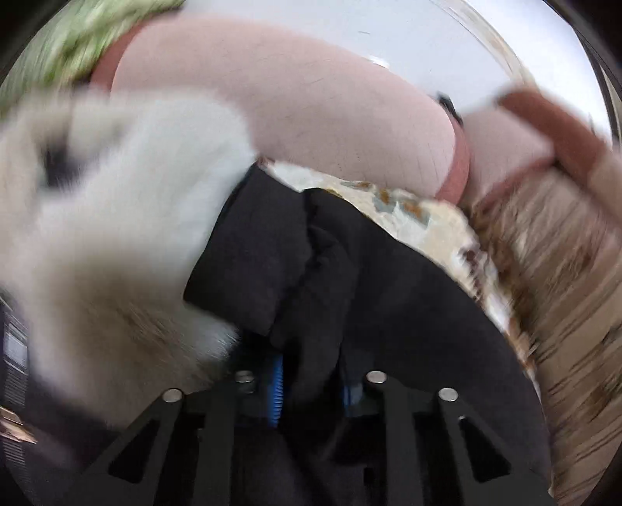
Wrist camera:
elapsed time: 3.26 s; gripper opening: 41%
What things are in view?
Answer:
A black cloth at a black gripper, white fluffy fur, pink cushions, a patterned fabric, a brown furry textile and something green and textured.
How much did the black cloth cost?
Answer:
I can't tell its price from a photo.
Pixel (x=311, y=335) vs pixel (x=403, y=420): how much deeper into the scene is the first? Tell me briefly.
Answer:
1.8 in more distance.
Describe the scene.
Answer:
A black gripper is at a bunched black cloth in the middle of a slightly blurry view. White fluffy fur is on the left, and a brown furry textile is on the right. Pink cushions with darker edges sit behind, with a green textured material in the top left corner.
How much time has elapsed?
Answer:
3.26 s
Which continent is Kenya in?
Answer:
Africa
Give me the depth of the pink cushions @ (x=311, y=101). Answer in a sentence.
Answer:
I'd estimate 11.7 in.
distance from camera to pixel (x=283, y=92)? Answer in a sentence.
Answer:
It's about 11.2 in away.
